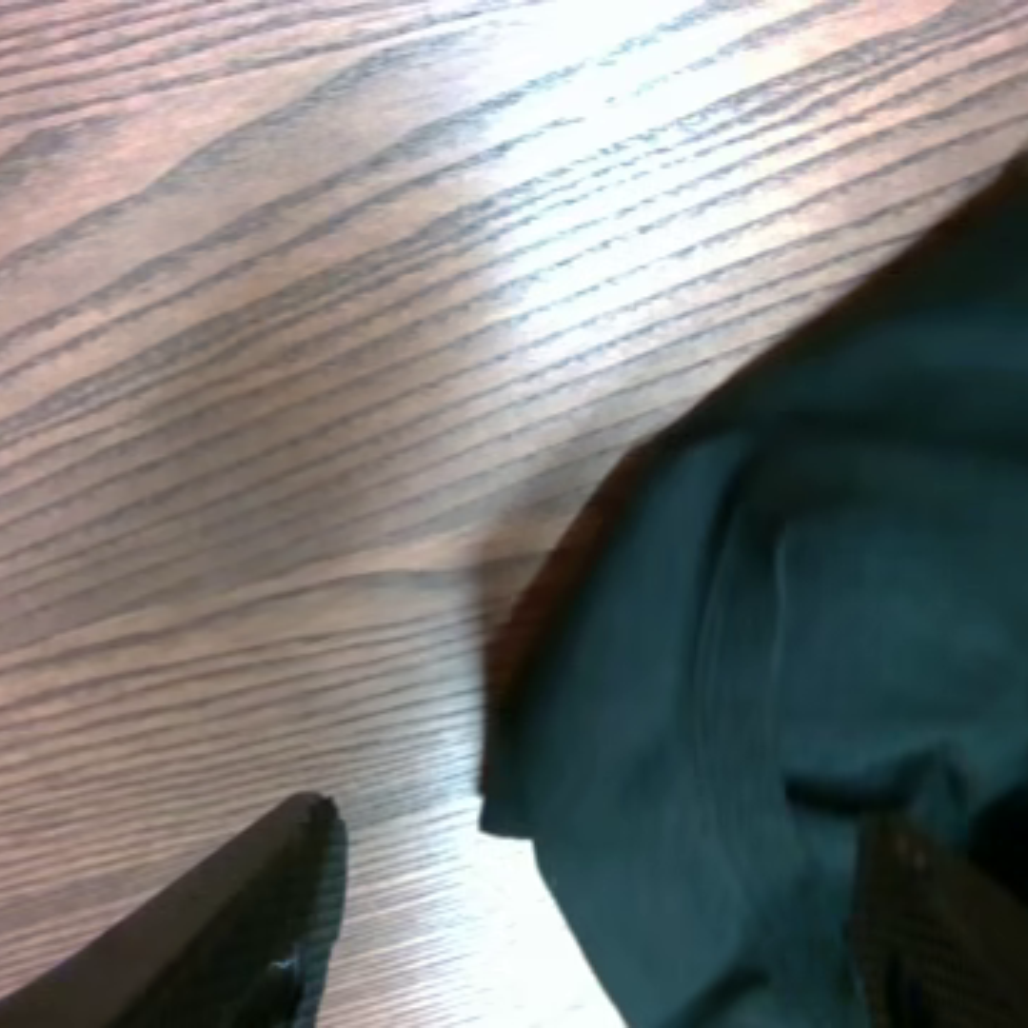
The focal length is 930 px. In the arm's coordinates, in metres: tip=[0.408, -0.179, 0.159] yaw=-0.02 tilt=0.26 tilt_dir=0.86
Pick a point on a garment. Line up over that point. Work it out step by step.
Garment: at (1018, 512)
Spot straight below the gripper: (504, 485)
Error right in the picture ~ 0.138 m
Error up in the picture ~ -0.006 m
Picture right, in the arm's axes = (cos(yaw), sin(yaw)) = (cos(-0.02), sin(-0.02)) = (1.000, -0.020)
Picture up, in the arm's axes = (-sin(yaw), cos(yaw)) = (0.020, 1.000)
Move = error right * picture right + error up * picture up = 0.138 * (1.000, -0.020) + (-0.006) * (0.020, 1.000) = (0.138, -0.009) m
Goal = tip + move = (0.408, -0.179) + (0.138, -0.009) = (0.546, -0.188) m
Length of the move = sqrt(0.138**2 + (-0.009)**2) = 0.138 m
Lined up to begin with (within 0.02 m)? 0.138 >= 0.02, so no
